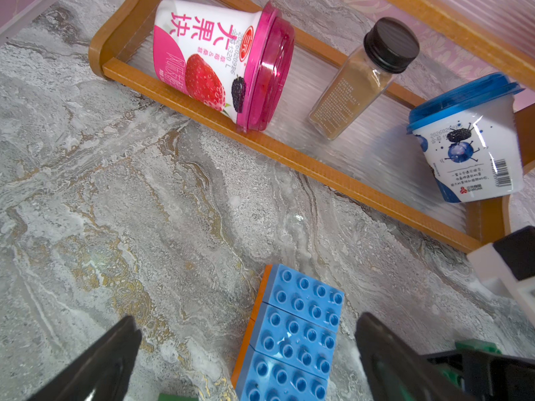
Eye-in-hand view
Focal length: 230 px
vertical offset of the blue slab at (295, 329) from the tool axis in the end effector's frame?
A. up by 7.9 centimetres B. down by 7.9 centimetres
B.
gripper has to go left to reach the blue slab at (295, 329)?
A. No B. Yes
A.
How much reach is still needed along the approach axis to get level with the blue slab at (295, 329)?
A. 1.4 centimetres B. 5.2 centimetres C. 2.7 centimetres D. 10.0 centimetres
B.
